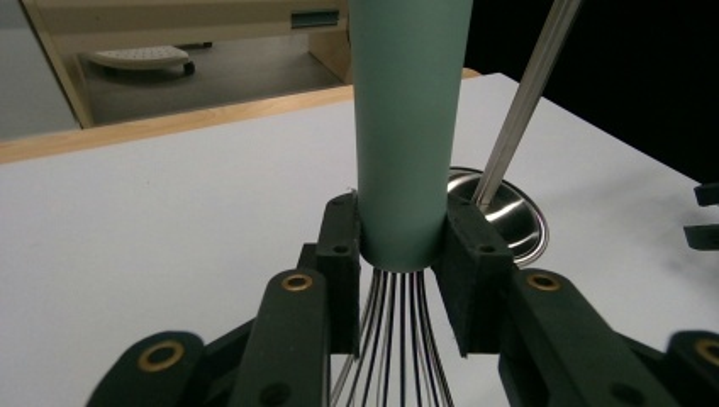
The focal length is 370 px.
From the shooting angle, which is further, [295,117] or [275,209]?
[295,117]

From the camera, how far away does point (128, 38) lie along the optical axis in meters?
1.23

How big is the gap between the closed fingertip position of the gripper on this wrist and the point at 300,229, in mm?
235

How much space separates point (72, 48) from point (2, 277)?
49.73 inches

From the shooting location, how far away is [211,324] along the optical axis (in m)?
0.26

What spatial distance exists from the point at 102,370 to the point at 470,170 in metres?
0.38

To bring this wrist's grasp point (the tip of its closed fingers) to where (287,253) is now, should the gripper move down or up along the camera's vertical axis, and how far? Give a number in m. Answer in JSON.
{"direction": "down", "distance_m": 0.035}

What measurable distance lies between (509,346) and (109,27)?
1.53m

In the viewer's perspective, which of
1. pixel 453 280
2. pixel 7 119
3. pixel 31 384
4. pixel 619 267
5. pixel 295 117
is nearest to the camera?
pixel 453 280

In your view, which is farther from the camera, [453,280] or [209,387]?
[453,280]

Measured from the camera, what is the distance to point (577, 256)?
0.35 metres

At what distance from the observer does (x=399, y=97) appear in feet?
0.24

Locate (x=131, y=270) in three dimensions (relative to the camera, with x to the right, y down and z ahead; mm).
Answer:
(-179, 52, 287)

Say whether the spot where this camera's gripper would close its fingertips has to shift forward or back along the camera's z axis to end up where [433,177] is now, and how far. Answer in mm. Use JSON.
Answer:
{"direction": "back", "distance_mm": 30}

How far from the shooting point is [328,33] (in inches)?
74.87

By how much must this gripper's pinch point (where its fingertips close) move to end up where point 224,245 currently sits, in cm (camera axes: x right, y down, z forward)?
(-12.6, 2.8, 20.3)

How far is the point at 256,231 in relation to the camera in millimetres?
331

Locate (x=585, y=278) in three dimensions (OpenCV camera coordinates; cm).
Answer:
(20.8, 6.9, 33.7)

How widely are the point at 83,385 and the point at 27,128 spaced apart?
1.35 meters

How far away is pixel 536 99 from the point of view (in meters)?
0.29

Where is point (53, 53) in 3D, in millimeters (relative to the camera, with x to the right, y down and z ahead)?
(-931, -458, 1111)

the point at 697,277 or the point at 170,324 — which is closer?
the point at 170,324

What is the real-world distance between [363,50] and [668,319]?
0.38 m

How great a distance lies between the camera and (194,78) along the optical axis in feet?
5.89

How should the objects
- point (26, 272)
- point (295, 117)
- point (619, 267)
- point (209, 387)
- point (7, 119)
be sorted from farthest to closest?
point (7, 119)
point (295, 117)
point (619, 267)
point (26, 272)
point (209, 387)

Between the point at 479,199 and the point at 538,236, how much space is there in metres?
0.07

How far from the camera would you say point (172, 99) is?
5.377ft
